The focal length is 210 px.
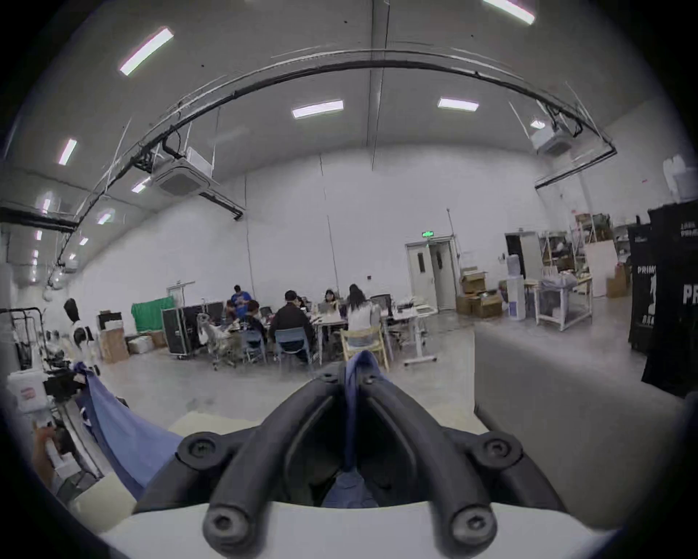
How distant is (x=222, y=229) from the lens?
19.427 ft

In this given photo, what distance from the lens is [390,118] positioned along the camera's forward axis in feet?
14.741

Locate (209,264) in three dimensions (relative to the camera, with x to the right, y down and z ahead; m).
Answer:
(-4.658, -0.541, 5.931)

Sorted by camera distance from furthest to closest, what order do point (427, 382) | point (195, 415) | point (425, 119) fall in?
point (425, 119), point (427, 382), point (195, 415)

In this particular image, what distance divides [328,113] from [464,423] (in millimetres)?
6047

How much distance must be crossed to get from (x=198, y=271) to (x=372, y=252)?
5.894 metres

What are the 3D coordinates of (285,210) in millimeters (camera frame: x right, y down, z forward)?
(-1893, -2098, 5848)

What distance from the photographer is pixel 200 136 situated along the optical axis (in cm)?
359.0

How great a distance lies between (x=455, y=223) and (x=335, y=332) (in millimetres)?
4773

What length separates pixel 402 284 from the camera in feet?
18.810

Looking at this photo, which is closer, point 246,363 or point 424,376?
point 424,376

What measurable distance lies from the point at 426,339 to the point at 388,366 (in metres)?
1.359

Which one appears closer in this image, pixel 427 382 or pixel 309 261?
pixel 427 382

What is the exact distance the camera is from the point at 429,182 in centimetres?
571.3

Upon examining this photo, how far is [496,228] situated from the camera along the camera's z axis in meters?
5.655

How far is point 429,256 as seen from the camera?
583.1 cm

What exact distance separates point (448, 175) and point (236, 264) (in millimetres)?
7360

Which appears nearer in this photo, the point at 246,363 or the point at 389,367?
the point at 389,367

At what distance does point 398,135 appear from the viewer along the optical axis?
17.290 ft

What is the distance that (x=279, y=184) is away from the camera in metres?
5.862

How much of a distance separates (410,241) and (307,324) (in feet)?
13.348

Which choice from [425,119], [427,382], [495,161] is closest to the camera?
[427,382]

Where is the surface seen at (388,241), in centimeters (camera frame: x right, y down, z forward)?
(112.7, -110.9, 575.1)
